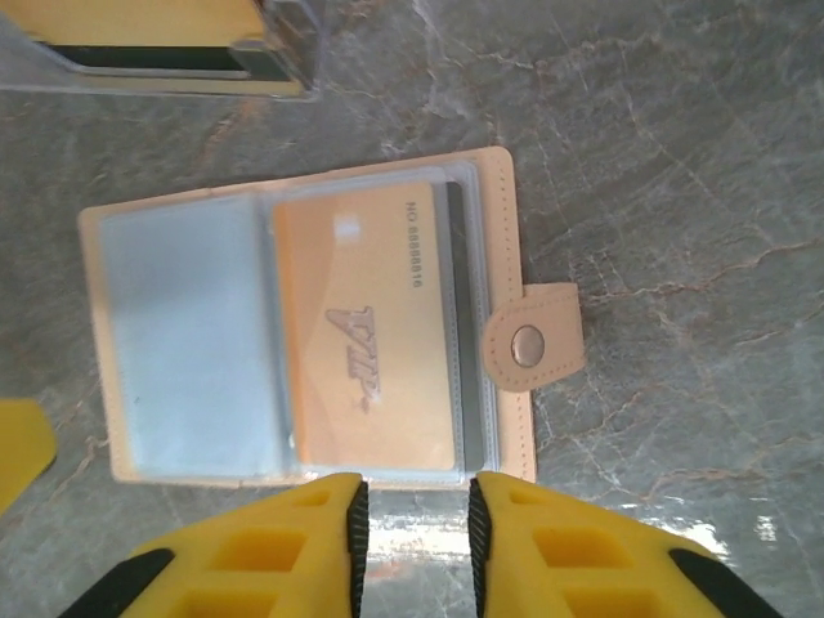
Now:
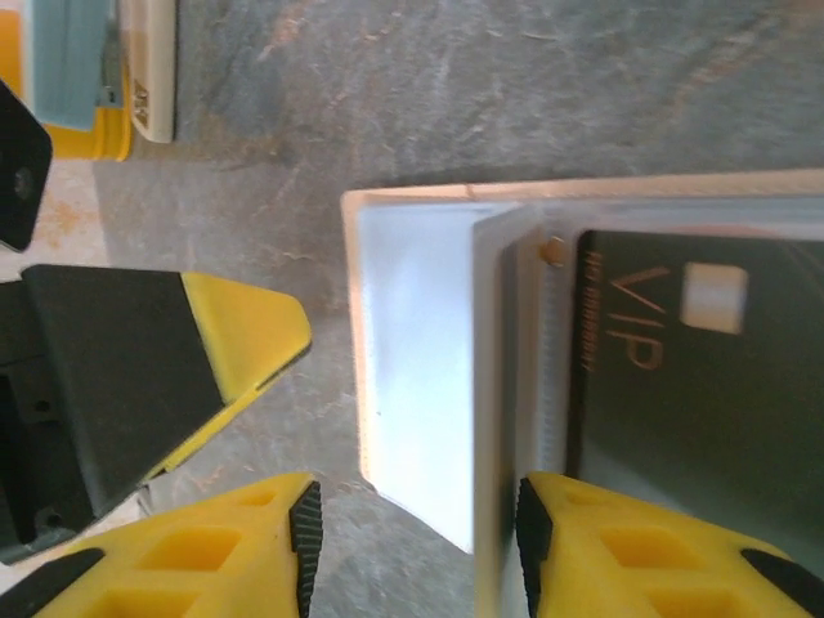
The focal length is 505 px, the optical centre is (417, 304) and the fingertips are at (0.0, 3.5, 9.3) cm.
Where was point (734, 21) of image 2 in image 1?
[221, 114]
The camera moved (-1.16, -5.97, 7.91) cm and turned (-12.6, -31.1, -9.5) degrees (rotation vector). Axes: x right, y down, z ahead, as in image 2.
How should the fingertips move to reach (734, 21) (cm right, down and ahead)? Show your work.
In image 1: (221, 114)
Lens distortion: small
Corrected for the turn = (221, 114) rotated by (12.6, 31.1, 9.5) degrees = (546, -26)
Disparity in x = 546 - 734 = -188 px
Pixels from centre = 546 - 417 = 129 px
Depth = (focal length · move right - pixels from centre · move ahead) / disparity = (505 · (-1.16) - 129 · 7.91) / (-188) = (-585.8 - 1020.39) / (-188) = -1606.19 / (-188) = 8.5 cm
Right of the camera = (x - centre x) · depth / focal length = (734 - 417) · 8.5 / 505 = 5.3 cm
Down from the camera = (y - centre y) · depth / focal length = (21 - 304) · 8.5 / 505 = -4.8 cm
From the fingertips = (right, down, depth) - fingertips = (5.3, -4.8, 8.5) - (0.0, 3.5, 9.3) = (5.3, -8.3, -0.8) cm
Would closing now pinch that exact spot? no
